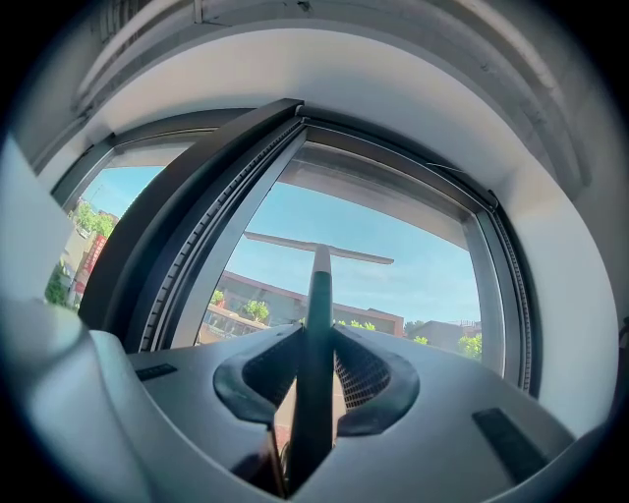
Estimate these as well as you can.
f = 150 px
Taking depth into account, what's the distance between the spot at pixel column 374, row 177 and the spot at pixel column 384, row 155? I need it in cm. 9.3 cm.
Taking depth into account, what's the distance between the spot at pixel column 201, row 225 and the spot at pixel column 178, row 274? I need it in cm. 6.2 cm.
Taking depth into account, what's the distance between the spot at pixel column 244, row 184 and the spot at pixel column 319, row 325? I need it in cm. 21.6 cm.
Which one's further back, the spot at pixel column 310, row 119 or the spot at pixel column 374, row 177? The spot at pixel column 374, row 177.
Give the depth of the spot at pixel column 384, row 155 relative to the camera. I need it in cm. 38.5 cm.
